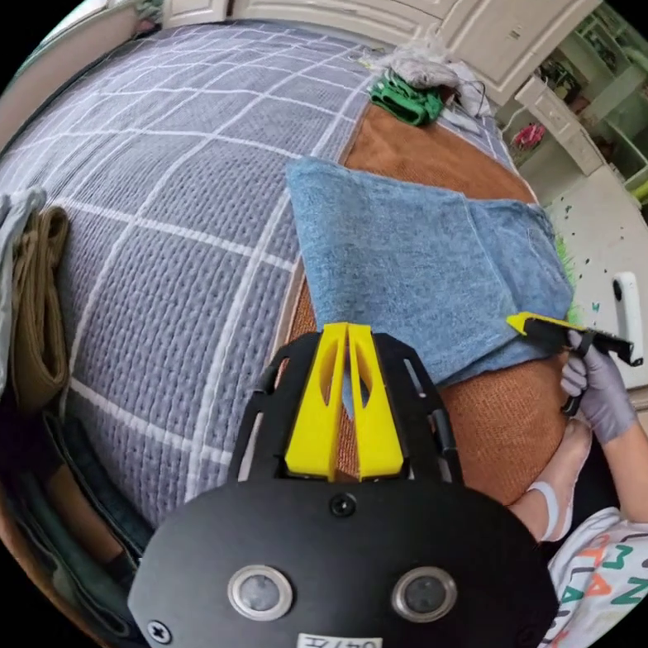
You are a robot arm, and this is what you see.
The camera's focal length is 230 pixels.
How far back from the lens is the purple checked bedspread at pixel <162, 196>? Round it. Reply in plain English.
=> 43 cm or so.
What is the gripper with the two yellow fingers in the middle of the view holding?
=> Nothing that can be seen
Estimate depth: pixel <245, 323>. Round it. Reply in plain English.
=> About 39 cm.
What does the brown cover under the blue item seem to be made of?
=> Woven or textured fabric
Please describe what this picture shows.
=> A black gripper with yellow fingers points at a blue cloth item lying on a brown cover on a bed, while a gloved person at the right holds another yellow and black tool.
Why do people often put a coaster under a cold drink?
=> It keeps water from the outside of the glass from marking the table.
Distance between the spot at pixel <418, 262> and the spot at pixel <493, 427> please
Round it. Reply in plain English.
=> Roughly 45 cm in a straight line.
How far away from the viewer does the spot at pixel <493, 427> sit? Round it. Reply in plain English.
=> Maybe 44 cm.
